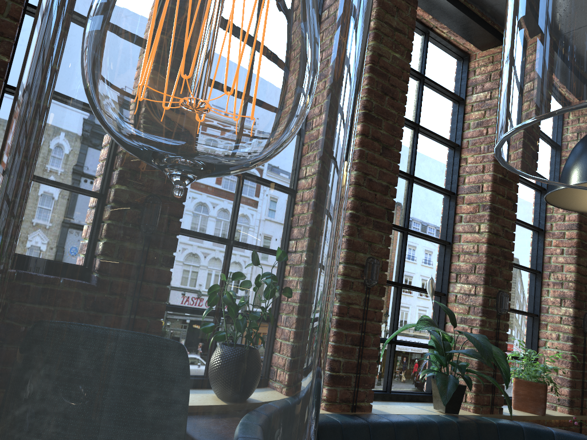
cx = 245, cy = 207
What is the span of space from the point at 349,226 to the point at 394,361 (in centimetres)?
108

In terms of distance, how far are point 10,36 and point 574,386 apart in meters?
4.23

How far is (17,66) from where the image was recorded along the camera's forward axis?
1.79 metres

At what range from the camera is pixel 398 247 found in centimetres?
312

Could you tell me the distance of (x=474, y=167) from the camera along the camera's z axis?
11.0ft

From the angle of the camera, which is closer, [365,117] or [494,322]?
[365,117]

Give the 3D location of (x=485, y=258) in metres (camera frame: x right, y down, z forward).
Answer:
(1.50, 0.32, 3.16)

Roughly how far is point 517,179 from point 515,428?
5.17ft

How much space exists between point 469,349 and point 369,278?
2.70 ft

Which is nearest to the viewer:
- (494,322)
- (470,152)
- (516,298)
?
(494,322)

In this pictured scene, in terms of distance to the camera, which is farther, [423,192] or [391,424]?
[423,192]

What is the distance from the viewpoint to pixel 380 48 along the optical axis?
2.68 metres

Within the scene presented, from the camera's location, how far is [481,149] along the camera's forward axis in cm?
335

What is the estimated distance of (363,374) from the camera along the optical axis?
250 centimetres

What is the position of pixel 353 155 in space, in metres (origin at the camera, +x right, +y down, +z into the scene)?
(0.55, -0.26, 2.58)

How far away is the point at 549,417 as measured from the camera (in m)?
3.42

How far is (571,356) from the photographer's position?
3.72m

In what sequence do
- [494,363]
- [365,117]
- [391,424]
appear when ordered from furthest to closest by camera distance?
[494,363]
[365,117]
[391,424]

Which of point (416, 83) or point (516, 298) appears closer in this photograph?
point (416, 83)

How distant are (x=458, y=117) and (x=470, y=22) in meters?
0.64

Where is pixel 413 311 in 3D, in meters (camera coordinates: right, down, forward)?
(1.06, 0.66, 3.17)

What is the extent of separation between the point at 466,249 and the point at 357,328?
1.23 metres

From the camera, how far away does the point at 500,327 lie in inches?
125
